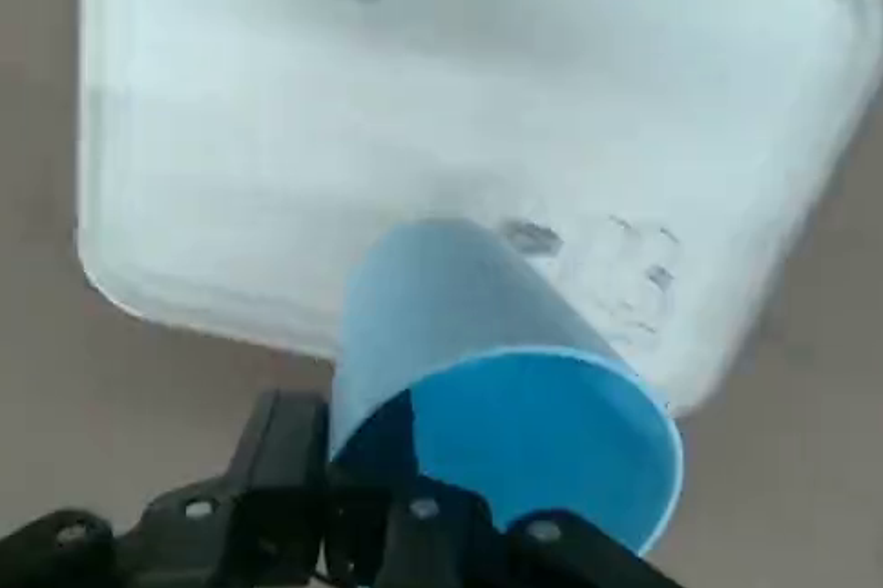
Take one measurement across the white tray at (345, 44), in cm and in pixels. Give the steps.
Physical size: about 31.8 cm
Edge pixels: (82, 47), (809, 210)
Apparent size = sqrt((809 - 82)^2 + (210 - 47)^2) = 745 px
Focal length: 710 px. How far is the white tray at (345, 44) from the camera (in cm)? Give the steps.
Distance = focal length * physical size / apparent size = 710 * 31.8 / 745 = 30.3 cm
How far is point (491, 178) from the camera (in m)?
0.309
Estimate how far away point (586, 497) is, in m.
0.161
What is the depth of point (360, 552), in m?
0.114
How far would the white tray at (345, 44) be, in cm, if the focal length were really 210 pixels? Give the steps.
Distance = focal length * physical size / apparent size = 210 * 31.8 / 745 = 9.0 cm
